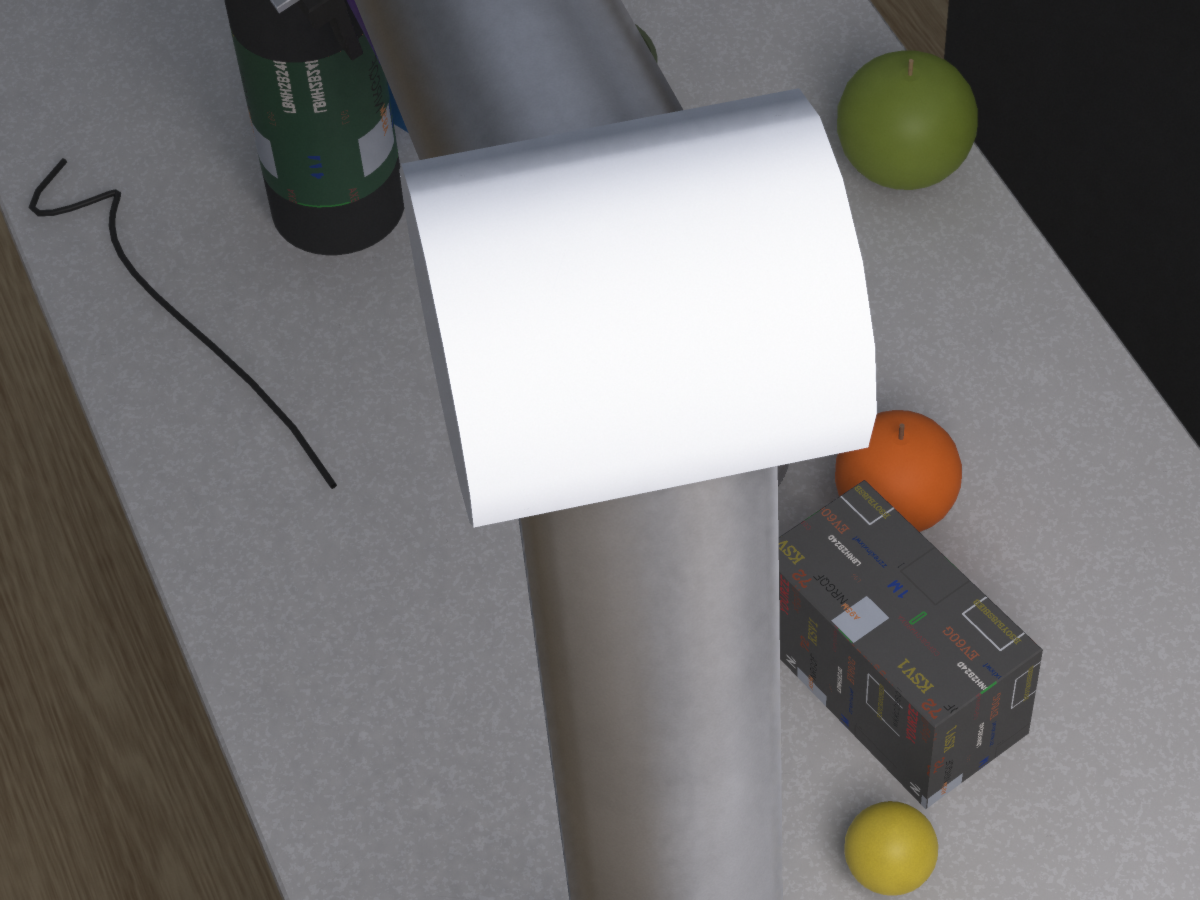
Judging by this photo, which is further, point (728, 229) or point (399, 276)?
point (399, 276)

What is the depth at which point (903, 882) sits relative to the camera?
1175 millimetres

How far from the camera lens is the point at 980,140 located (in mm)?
2127

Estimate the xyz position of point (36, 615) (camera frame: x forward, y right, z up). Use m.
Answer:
(2.363, -0.511, -0.150)

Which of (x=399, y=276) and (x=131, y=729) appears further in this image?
(x=131, y=729)

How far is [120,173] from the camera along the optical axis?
1.495 m

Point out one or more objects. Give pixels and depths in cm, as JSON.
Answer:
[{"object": "box", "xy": [902, 644], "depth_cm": 119.2}]

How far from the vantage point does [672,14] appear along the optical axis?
5.092 ft

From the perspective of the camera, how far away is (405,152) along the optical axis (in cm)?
149.5

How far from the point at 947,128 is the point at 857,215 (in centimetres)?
7.4

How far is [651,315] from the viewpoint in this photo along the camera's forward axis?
23.08 inches

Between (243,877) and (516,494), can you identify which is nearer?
(516,494)

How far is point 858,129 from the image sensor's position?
141.9 cm

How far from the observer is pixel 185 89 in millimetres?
1533

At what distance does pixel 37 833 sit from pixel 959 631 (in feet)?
4.079

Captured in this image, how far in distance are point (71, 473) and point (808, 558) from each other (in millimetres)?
1371

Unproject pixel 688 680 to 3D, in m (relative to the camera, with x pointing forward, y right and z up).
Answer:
(0.692, 0.023, -0.061)

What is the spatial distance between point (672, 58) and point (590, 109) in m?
0.907
